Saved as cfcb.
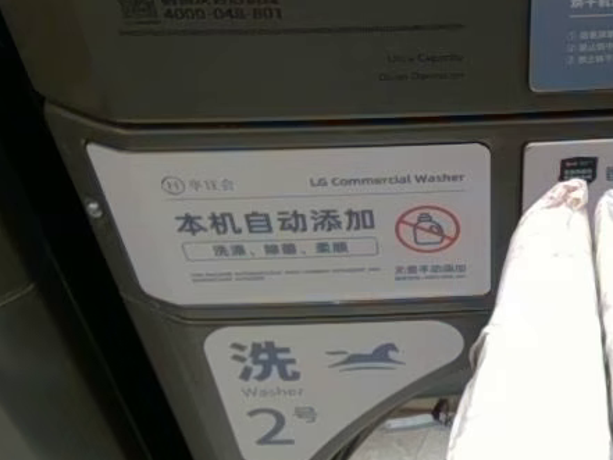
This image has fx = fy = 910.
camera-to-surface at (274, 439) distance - 61.6 centimeters
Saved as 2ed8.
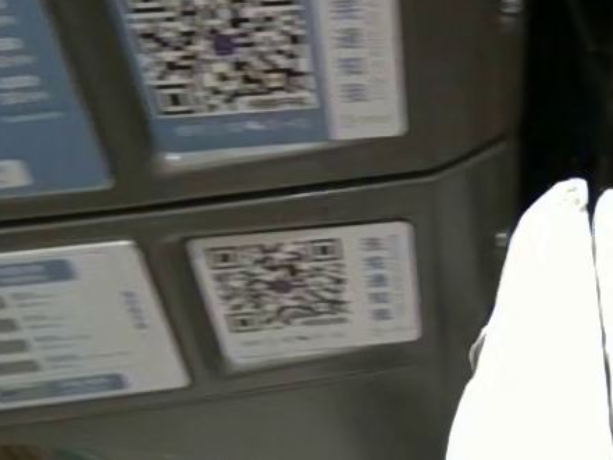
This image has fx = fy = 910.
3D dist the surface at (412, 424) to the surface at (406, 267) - 14.0 centimeters
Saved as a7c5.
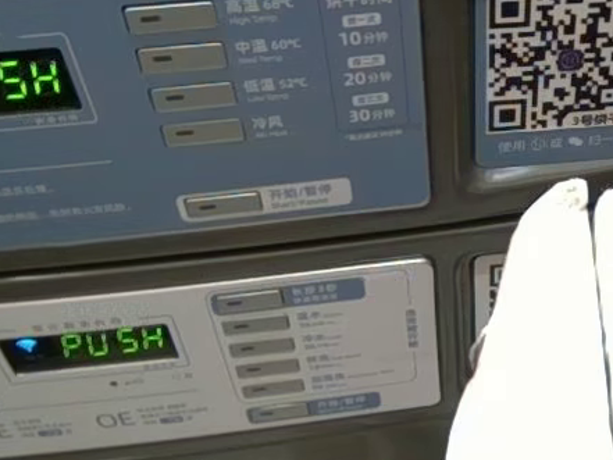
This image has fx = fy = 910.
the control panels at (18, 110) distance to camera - 33.7 centimeters
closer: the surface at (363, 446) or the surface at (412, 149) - the surface at (412, 149)
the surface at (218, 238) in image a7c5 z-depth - 37.7 centimeters
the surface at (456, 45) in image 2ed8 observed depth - 37.2 centimeters
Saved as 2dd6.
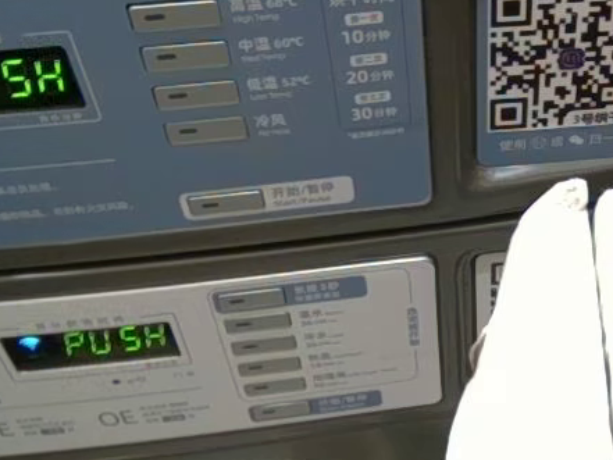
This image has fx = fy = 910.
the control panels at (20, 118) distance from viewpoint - 34.1 centimeters
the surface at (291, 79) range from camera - 32.8 centimeters
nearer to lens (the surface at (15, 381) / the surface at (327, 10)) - the surface at (327, 10)
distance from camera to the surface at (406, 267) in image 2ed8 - 44.9 centimeters
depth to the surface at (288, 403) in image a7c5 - 45.3 centimeters
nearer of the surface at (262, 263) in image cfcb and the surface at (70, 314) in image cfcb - the surface at (262, 263) in image cfcb
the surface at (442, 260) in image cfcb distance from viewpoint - 48.7 centimeters
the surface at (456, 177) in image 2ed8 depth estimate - 41.9 centimeters
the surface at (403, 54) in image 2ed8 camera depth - 36.8 centimeters
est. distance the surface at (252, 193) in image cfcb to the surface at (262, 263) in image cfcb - 4.8 centimeters
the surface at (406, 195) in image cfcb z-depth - 45.8 centimeters
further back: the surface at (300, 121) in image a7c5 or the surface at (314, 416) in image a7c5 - the surface at (314, 416) in image a7c5
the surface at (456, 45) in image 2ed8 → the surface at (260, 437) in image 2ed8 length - 27.2 centimeters
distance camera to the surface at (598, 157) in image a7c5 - 35.9 centimeters
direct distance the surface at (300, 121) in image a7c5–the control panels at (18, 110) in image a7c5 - 9.3 centimeters
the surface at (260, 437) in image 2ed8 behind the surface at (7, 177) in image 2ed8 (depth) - 14.2 centimeters
